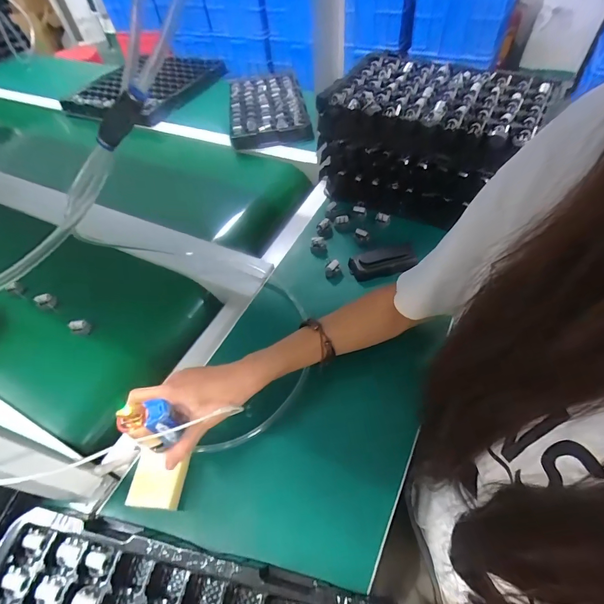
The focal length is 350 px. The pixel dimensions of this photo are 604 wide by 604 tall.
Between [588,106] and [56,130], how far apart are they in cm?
154.2

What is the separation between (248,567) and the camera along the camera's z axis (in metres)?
0.333

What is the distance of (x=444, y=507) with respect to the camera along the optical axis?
1.325 ft

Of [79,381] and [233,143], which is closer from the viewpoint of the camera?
[79,381]

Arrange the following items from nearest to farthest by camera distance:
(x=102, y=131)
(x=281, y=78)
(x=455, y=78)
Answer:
(x=102, y=131) < (x=455, y=78) < (x=281, y=78)

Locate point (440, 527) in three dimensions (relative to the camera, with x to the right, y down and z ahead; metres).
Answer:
(0.158, 0.256, 0.397)

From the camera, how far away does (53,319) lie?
1.996 ft

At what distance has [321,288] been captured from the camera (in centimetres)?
59.0

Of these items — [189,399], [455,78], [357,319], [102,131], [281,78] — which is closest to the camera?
[102,131]

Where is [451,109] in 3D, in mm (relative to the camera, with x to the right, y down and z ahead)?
(229, -294, 535)

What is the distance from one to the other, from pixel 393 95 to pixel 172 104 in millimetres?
799

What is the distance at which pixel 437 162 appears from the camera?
0.559 m

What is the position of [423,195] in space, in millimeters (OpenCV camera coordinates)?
(216, -190, 623)

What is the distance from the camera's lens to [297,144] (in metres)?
0.875

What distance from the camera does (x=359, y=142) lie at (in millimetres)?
610

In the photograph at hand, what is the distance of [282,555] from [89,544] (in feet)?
0.651

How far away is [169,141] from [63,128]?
69.2cm

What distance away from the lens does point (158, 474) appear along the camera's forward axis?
38.4 centimetres

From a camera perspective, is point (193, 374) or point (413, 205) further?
point (413, 205)

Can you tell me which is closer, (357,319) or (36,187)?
(357,319)

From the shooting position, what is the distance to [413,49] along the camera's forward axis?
221.3cm

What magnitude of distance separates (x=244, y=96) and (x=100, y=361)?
2.666 feet

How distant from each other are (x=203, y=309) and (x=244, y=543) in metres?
0.378
